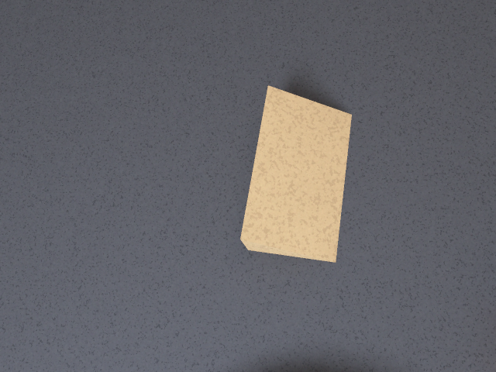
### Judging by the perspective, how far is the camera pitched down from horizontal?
68 degrees.

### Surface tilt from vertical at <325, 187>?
61 degrees.

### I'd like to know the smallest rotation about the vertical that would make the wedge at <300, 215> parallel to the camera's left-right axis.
80 degrees.

